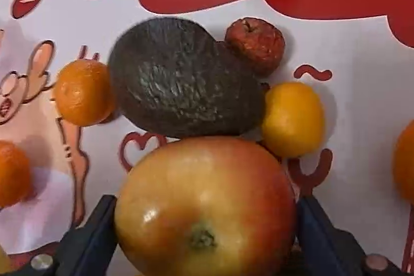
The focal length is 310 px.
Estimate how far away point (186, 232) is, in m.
0.096
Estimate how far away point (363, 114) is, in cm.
15.1
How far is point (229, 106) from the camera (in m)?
0.124
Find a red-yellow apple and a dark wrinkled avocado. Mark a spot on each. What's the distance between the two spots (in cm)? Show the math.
Red-yellow apple: pixel (205, 215), depth ~ 9.5 cm
Dark wrinkled avocado: pixel (179, 79), depth ~ 12.8 cm
Gap across the image ~ 4.8 cm
Depth gap = 12.8 - 9.5 = 3.3 cm
Straight-line distance = sqrt(gap across the image**2 + depth gap**2) = sqrt(4.8**2 + 3.3**2) = 5.8 cm
